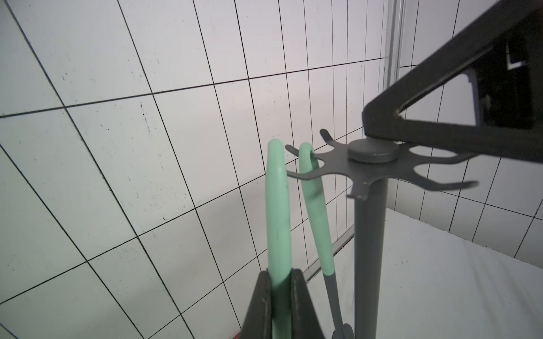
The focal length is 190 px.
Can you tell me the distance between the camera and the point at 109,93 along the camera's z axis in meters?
0.21

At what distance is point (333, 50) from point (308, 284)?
49.9cm

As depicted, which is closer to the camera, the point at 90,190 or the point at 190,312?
the point at 90,190

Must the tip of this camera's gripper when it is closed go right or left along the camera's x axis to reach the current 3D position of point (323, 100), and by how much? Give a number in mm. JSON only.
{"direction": "right", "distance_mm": 95}

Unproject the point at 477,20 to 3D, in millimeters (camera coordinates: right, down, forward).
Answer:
(75, -54, 72)

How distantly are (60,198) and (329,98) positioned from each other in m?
0.45

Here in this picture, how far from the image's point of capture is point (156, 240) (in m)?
0.28

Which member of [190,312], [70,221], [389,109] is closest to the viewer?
[389,109]

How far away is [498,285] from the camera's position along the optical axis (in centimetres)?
40.0

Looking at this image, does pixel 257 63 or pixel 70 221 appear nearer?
pixel 70 221

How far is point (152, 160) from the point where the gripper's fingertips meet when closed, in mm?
244

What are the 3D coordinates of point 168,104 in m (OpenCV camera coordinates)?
(-0.147, -0.081, 0.249)

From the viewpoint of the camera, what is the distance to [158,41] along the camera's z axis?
226mm

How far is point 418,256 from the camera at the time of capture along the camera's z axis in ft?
1.59

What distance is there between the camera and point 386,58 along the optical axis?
51.0cm

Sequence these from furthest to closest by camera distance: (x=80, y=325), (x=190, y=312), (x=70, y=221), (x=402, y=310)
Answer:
(x=402, y=310) → (x=190, y=312) → (x=80, y=325) → (x=70, y=221)

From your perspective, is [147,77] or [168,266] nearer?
[147,77]

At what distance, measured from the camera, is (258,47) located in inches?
11.92

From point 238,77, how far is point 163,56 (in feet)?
0.33

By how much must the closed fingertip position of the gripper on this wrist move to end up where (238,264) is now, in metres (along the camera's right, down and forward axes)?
(-0.088, 0.132, 0.299)

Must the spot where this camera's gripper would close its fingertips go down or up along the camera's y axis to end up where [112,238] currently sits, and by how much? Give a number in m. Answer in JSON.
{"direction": "down", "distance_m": 0.033}

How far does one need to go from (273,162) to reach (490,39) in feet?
0.31

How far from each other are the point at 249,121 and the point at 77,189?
9.14 inches

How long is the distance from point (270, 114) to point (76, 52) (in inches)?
9.65

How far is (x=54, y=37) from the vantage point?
0.18 m

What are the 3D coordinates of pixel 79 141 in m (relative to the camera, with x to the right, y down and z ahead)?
(-0.221, -0.030, 0.209)

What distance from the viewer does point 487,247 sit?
472mm
